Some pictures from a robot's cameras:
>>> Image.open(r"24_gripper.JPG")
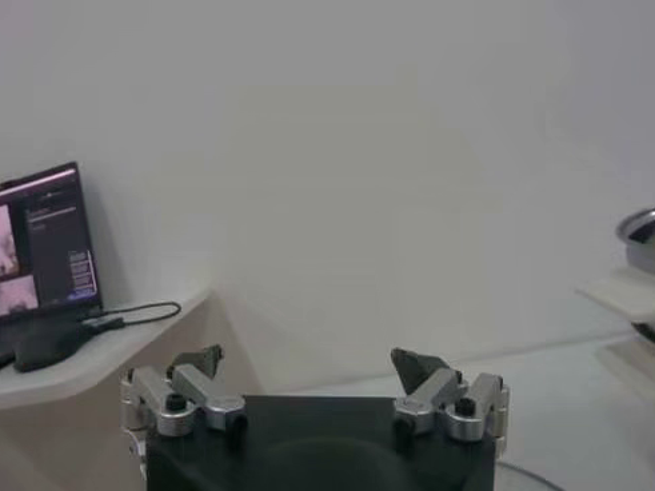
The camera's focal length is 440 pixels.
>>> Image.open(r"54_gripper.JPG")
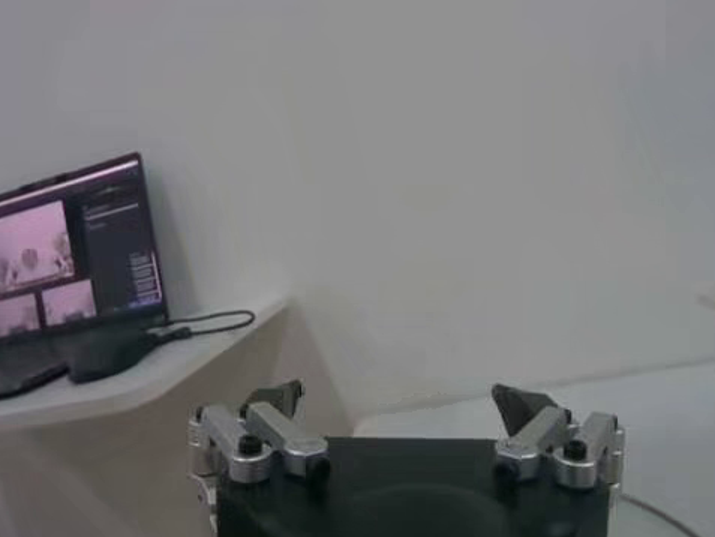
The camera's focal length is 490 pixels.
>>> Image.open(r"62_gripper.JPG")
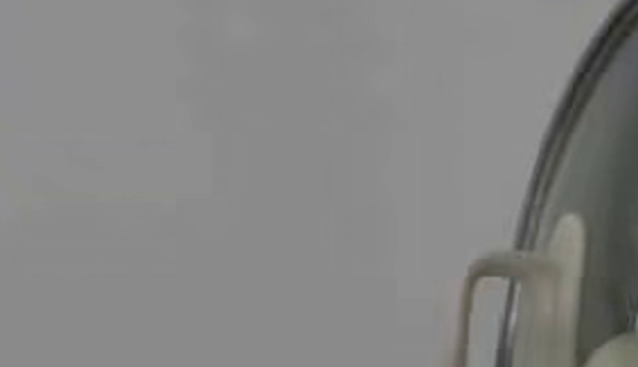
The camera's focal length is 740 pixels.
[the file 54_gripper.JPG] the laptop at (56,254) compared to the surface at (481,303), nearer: The surface at (481,303)
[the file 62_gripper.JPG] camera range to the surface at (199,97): 64.5 cm
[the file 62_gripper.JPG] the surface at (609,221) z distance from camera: 36.9 cm
